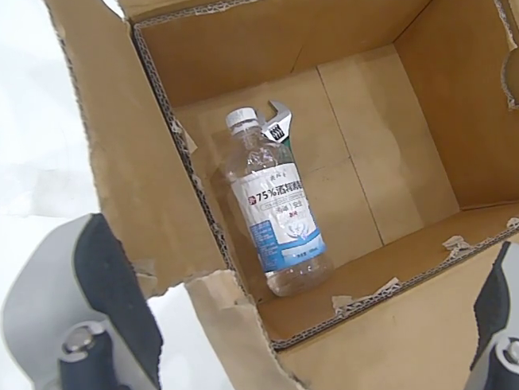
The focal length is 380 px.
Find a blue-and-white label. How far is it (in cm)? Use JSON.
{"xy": [274, 204], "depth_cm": 34.7}
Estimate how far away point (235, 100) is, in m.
0.41
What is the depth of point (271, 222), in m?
0.35
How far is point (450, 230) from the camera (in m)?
0.39
